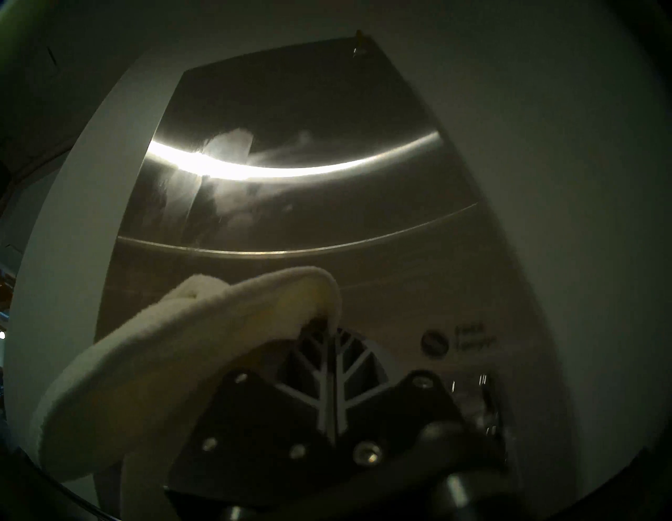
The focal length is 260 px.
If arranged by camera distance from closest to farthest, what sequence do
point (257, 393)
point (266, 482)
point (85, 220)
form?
point (266, 482) < point (257, 393) < point (85, 220)

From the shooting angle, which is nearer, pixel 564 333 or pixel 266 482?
pixel 266 482

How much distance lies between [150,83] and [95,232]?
42.6 cm

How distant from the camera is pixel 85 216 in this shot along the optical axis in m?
0.322

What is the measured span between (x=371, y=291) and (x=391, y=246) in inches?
1.78

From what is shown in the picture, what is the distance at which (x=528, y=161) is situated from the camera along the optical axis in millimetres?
299

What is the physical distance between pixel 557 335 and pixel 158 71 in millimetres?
887

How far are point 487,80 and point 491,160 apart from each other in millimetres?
225

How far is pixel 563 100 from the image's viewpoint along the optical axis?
0.354 metres

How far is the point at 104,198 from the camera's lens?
12.96 inches

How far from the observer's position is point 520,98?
0.368m

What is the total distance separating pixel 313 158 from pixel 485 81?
376 millimetres

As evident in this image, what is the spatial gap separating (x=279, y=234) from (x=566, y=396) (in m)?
0.280

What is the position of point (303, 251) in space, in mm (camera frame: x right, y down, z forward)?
(-24, -6, 214)

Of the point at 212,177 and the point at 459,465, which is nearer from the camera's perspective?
the point at 459,465

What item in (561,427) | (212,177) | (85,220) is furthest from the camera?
(85,220)

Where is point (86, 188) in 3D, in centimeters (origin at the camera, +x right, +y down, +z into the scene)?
(-40.5, -11.5, 35.0)

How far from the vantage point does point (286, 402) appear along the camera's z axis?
0.201 feet

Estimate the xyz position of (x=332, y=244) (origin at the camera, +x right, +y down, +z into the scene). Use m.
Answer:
(0.001, -0.012, 0.215)

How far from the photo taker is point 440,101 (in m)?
0.363

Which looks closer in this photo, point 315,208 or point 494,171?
point 315,208

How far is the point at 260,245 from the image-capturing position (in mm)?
219

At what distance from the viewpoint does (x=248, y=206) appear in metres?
0.242
